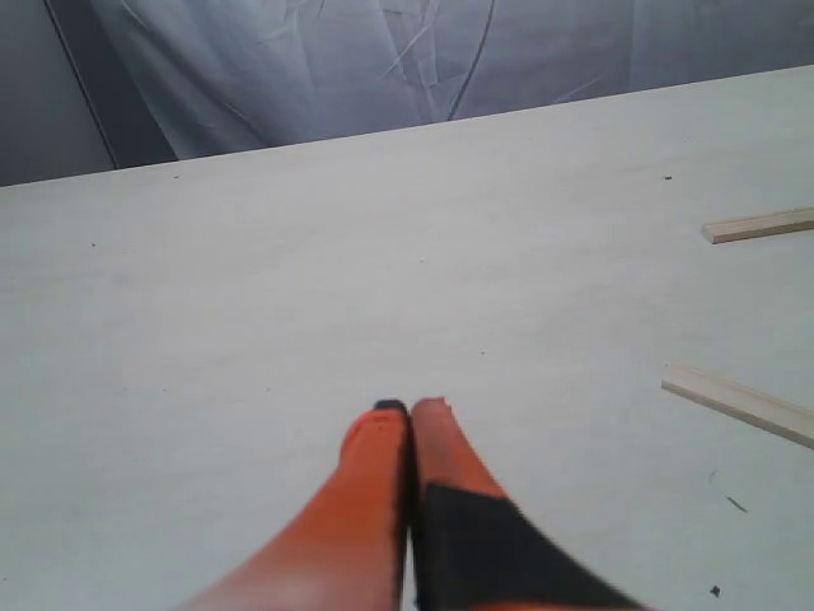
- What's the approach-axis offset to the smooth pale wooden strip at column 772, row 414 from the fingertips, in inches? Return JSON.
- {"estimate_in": 6.8}
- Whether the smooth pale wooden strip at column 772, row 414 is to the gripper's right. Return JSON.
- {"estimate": true}
